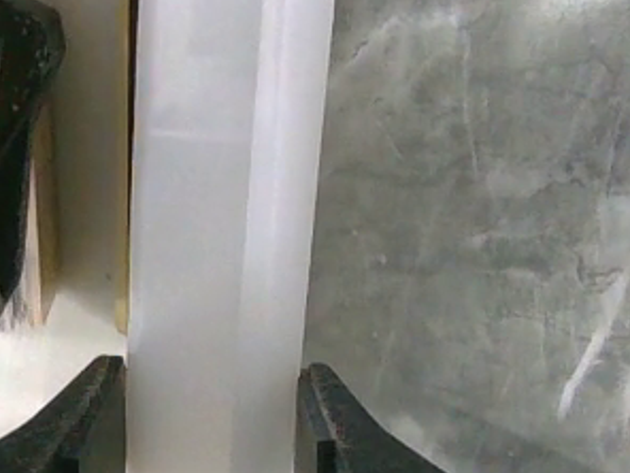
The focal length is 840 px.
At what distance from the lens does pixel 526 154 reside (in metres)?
0.130

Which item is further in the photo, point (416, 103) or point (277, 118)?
point (416, 103)

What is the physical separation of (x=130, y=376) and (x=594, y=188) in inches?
3.06

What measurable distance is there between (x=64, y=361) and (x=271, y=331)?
0.070 meters

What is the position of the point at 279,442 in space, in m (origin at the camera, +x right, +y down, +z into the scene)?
(-0.006, 0.035, 0.140)

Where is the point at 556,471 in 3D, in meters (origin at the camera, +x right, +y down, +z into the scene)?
(0.037, 0.036, 0.131)

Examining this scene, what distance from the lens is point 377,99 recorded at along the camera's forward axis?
5.99 inches

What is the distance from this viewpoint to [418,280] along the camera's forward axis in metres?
0.148

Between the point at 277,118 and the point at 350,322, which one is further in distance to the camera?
the point at 350,322

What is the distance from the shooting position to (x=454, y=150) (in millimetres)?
140

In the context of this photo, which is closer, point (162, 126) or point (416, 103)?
point (162, 126)

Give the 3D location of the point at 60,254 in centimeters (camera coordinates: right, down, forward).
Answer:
(-5.8, 0.4, 18.8)

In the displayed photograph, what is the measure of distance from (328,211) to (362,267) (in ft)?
0.044

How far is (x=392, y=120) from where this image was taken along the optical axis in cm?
15.0

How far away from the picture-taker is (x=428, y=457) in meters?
0.149

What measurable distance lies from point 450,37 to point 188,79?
44 mm

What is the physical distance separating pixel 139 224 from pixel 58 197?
63mm

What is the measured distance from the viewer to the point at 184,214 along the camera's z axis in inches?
5.08

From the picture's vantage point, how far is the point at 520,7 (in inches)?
5.10

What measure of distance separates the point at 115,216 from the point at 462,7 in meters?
0.088

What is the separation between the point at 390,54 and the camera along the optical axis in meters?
0.149
